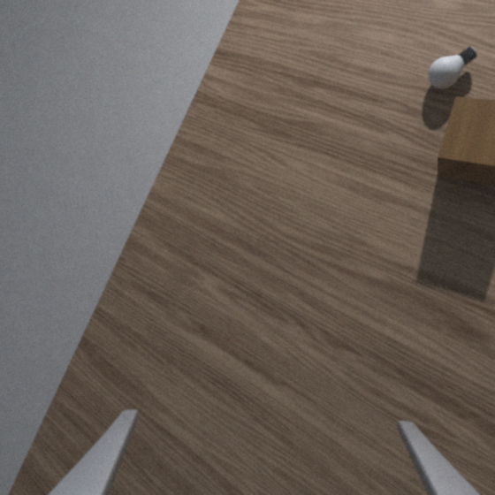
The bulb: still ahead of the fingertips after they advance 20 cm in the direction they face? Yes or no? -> yes
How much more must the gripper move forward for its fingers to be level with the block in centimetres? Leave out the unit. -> 20.2
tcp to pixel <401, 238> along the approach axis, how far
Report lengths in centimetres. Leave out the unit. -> 23.7
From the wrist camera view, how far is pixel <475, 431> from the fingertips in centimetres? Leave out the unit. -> 26.6
